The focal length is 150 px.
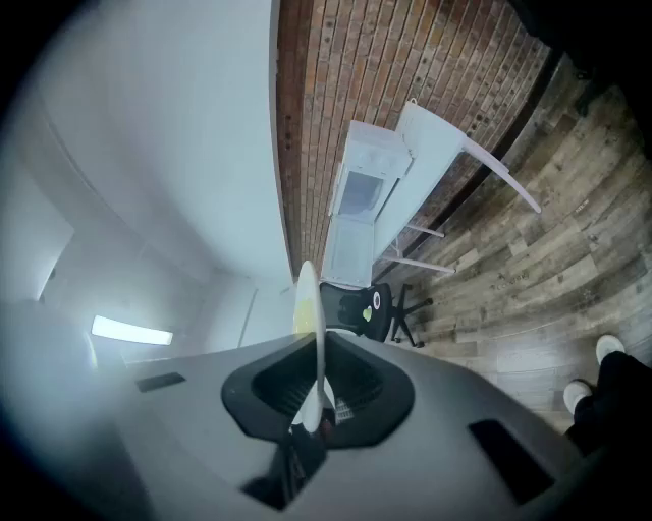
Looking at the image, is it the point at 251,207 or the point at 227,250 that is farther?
the point at 227,250

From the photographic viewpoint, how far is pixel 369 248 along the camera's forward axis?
31.35 inches

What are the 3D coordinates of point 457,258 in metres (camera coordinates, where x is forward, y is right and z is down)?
(0.954, 0.999, 0.003)

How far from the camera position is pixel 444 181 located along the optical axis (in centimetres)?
86.9

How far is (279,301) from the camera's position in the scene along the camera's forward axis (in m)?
2.903

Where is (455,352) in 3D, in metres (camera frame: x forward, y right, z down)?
(0.781, 0.906, 0.656)

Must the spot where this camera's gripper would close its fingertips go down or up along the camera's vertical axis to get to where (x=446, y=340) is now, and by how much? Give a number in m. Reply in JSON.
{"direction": "down", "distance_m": 0.560}

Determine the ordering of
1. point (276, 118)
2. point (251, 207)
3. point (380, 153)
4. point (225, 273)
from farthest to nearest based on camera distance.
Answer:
point (225, 273), point (251, 207), point (276, 118), point (380, 153)

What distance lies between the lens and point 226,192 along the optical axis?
3.650 ft

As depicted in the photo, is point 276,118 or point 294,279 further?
point 294,279

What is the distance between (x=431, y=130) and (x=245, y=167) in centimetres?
106.7

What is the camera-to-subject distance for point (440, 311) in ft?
3.393

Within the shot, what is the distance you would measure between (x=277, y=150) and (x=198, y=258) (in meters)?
2.614

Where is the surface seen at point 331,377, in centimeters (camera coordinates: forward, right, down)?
(9.2, 0.4, 8.3)

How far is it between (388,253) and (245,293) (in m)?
2.862

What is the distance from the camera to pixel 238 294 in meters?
2.817

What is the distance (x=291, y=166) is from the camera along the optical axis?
39.73 inches

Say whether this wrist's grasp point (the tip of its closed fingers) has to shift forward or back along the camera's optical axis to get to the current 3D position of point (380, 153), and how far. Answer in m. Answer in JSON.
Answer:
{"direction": "forward", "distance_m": 0.366}

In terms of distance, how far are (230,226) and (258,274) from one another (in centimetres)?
146.6

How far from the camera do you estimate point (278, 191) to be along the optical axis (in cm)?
110.0

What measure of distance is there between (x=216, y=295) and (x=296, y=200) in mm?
2718

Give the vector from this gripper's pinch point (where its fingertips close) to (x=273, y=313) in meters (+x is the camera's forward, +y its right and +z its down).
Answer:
(2.670, -0.995, 1.012)

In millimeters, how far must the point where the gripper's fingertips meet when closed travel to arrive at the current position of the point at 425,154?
599

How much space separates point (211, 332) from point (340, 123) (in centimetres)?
354.5

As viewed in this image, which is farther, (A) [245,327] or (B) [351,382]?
(A) [245,327]

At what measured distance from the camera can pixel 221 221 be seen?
57.87 inches

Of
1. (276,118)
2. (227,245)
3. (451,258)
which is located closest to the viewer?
(276,118)
